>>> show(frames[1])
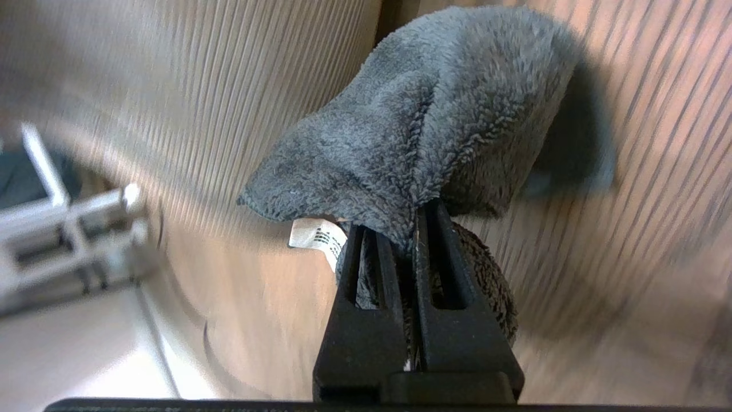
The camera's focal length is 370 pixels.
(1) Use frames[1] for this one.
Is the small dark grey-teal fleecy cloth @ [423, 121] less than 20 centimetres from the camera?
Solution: yes
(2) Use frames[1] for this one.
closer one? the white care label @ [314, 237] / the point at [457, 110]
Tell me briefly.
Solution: The point at [457, 110] is closer to the camera.
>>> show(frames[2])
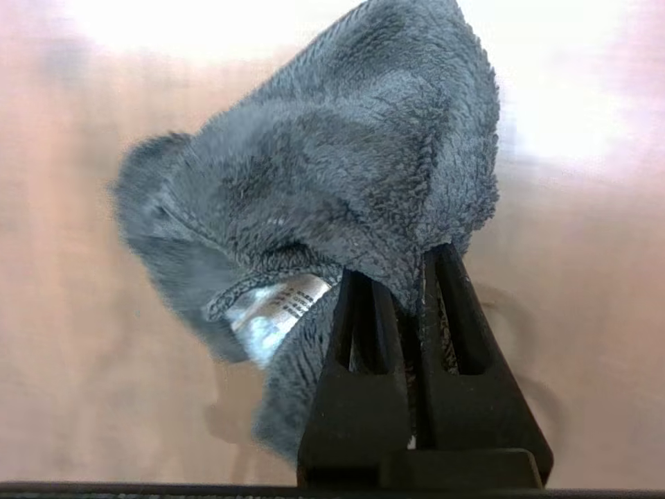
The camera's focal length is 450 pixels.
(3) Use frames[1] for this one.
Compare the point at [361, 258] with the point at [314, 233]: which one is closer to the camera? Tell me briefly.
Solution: The point at [361, 258] is nearer the lens.
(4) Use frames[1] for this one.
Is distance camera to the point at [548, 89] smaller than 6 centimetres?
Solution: no
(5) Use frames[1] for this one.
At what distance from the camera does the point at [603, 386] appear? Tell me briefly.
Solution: It's roughly 18.5 centimetres from the lens.
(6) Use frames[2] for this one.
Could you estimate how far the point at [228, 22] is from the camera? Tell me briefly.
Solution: It's roughly 12.8 centimetres from the lens.
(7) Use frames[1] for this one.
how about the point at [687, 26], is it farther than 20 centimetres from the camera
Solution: no
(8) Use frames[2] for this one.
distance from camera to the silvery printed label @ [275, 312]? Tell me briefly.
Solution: The silvery printed label @ [275, 312] sits about 12.6 centimetres away.
